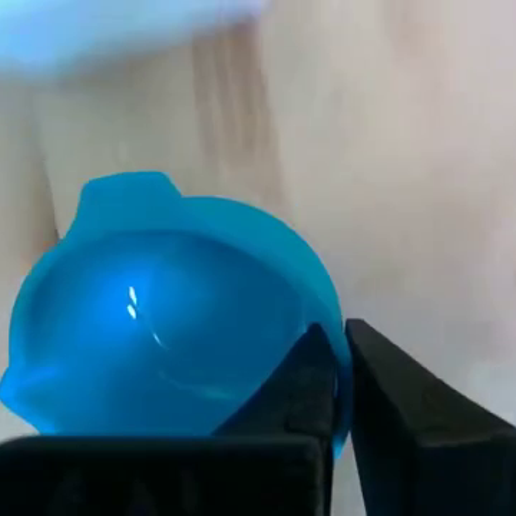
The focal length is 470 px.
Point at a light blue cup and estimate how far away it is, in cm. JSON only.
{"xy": [179, 288], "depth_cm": 12.2}
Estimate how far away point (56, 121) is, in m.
0.186
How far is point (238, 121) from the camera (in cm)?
16.4
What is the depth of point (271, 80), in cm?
15.9
